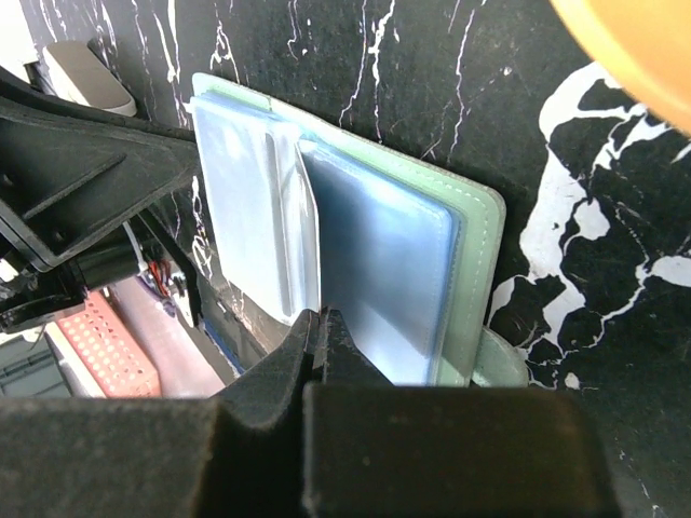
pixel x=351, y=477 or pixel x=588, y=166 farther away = Pixel x=588, y=166
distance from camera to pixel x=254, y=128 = 0.167 m
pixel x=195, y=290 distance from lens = 0.370 m
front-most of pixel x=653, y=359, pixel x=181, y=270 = Pixel x=653, y=359
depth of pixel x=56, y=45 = 0.331 m
